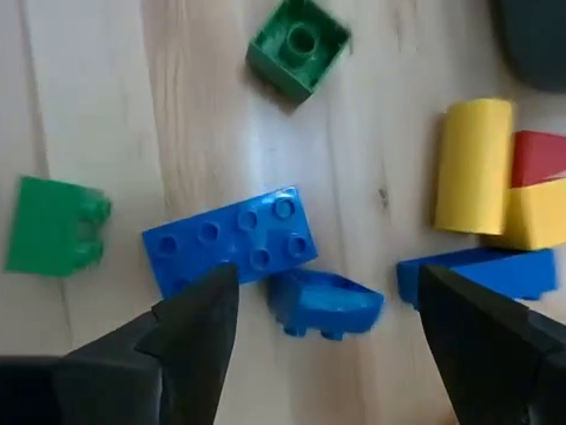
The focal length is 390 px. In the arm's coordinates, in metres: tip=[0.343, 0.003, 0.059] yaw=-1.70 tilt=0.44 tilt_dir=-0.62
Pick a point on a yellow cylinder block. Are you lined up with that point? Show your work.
Yellow cylinder block: pixel (472, 165)
Going straight down, the gripper lands at: (293, 265)
Offset right in the image ~ 0.082 m
Offset up in the image ~ 0.043 m
Image right, in the arm's axes = (cos(yaw), sin(yaw)) = (cos(-1.70), sin(-1.70)) = (-0.129, -0.992)
Image up, in the arm's axes = (-sin(yaw), cos(yaw)) = (0.992, -0.129)
Move = offset right * image right + offset up * image up = 0.082 * (-0.129, -0.992) + 0.043 * (0.992, -0.129) = (0.032, -0.087) m
Goal = tip + move = (0.343, 0.003) + (0.032, -0.087) = (0.375, -0.084) m
Distance to move = sqrt(0.032**2 + (-0.087)**2) = 0.093 m
Lined up (within 0.02 m)? 0.093 >= 0.02, so no
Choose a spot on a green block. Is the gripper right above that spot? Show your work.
Green block: pixel (54, 224)
Going straight down, the gripper lands at: (293, 265)
Offset right in the image ~ -0.083 m
Offset up in the image ~ 0.015 m
Image right, in the arm's axes = (cos(yaw), sin(yaw)) = (cos(-1.70), sin(-1.70)) = (-0.129, -0.992)
Image up, in the arm's axes = (-sin(yaw), cos(yaw)) = (0.992, -0.129)
Move = offset right * image right + offset up * image up = -0.083 * (-0.129, -0.992) + 0.015 * (0.992, -0.129) = (0.026, 0.080) m
Goal = tip + move = (0.343, 0.003) + (0.026, 0.080) = (0.369, 0.083) m
Distance to move = sqrt(0.026**2 + 0.080**2) = 0.084 m
Lined up (within 0.02 m)? 0.084 >= 0.02, so no
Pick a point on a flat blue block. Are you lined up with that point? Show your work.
Flat blue block: pixel (229, 241)
Going straight down, the gripper lands at: (293, 265)
Offset right in the image ~ -0.025 m
Offset up in the image ~ 0.010 m
Image right, in the arm's axes = (cos(yaw), sin(yaw)) = (cos(-1.70), sin(-1.70)) = (-0.129, -0.992)
Image up, in the arm's axes = (-sin(yaw), cos(yaw)) = (0.992, -0.129)
Move = offset right * image right + offset up * image up = -0.025 * (-0.129, -0.992) + 0.010 * (0.992, -0.129) = (0.013, 0.024) m
Goal = tip + move = (0.343, 0.003) + (0.013, 0.024) = (0.356, 0.027) m
Distance to move = sqrt(0.013**2 + 0.024**2) = 0.027 m
Lined up (within 0.02 m)? 0.027 >= 0.02, so no
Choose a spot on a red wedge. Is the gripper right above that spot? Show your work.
Red wedge: pixel (557, 154)
Going straight down, the gripper lands at: (293, 265)
Offset right in the image ~ 0.119 m
Offset up in the image ~ 0.049 m
Image right, in the arm's axes = (cos(yaw), sin(yaw)) = (cos(-1.70), sin(-1.70)) = (-0.129, -0.992)
Image up, in the arm's axes = (-sin(yaw), cos(yaw)) = (0.992, -0.129)
Move = offset right * image right + offset up * image up = 0.119 * (-0.129, -0.992) + 0.049 * (0.992, -0.129) = (0.033, -0.124) m
Goal = tip + move = (0.343, 0.003) + (0.033, -0.124) = (0.376, -0.121) m
Distance to move = sqrt(0.033**2 + (-0.124)**2) = 0.128 m
Lined up (within 0.02 m)? 0.128 >= 0.02, so no
